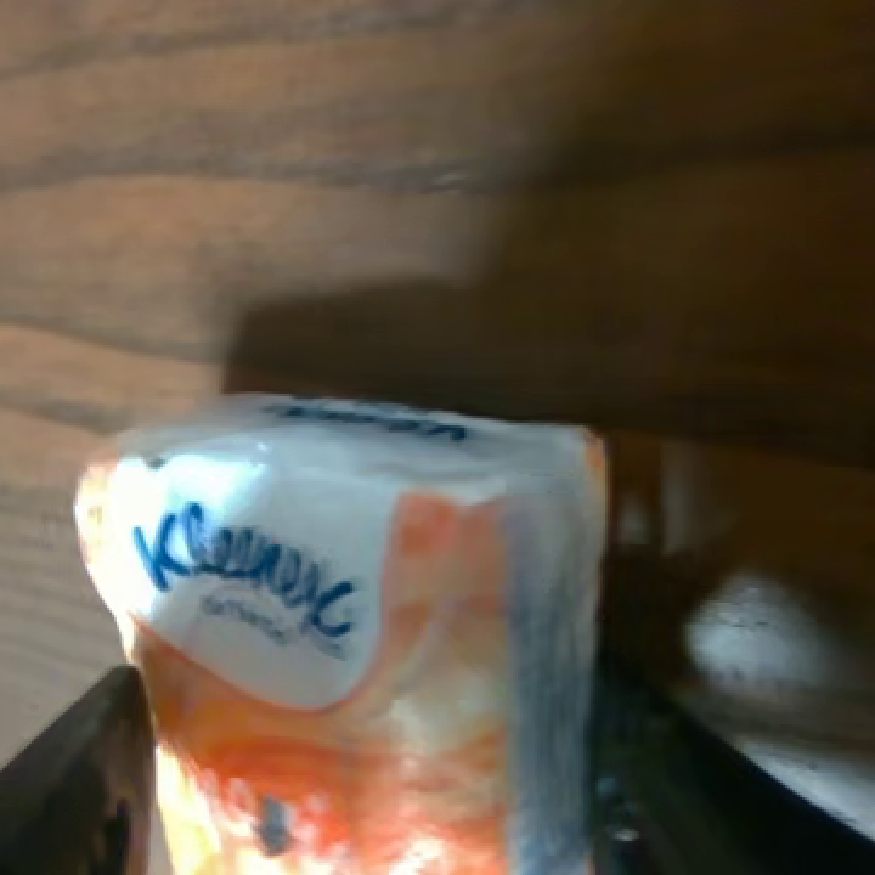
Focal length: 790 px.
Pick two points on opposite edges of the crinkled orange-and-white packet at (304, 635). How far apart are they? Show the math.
True size ≈ 4.8 cm
Endpoints: (122, 635), (594, 635)
Apparent size = 594 - 122 = 472 px
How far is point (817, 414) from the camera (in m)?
0.07
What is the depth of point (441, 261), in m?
0.09
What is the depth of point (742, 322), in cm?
7.5
